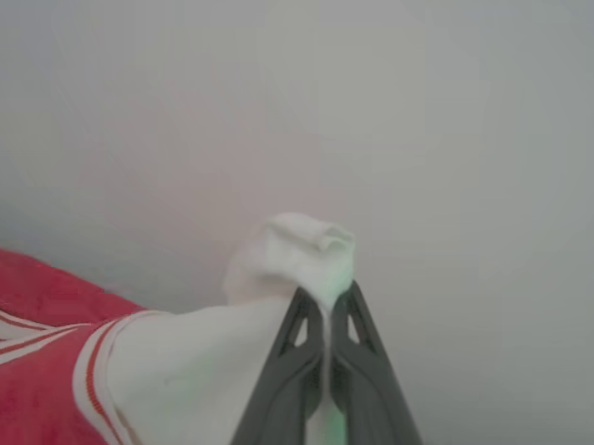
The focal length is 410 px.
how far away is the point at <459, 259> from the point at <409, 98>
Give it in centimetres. 14.0 cm
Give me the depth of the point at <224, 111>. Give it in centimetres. 31.4 cm
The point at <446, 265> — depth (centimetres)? 34.1 cm
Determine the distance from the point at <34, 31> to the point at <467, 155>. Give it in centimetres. 33.2 cm
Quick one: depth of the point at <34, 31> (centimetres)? 31.6 cm
